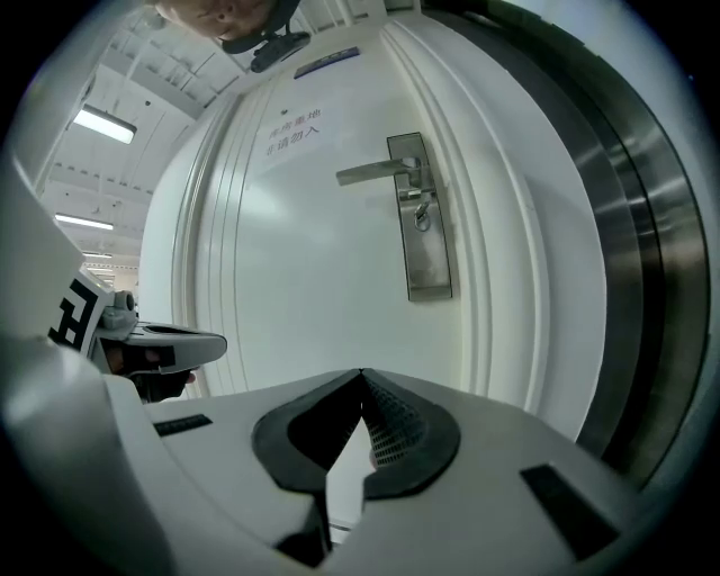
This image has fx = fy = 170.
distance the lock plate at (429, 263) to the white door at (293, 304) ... 269 mm.
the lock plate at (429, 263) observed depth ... 254 mm.
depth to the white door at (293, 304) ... 335 mm.
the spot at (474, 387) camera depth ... 206 mm.
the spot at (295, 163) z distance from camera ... 353 mm.
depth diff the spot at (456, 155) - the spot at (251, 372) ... -156 mm.
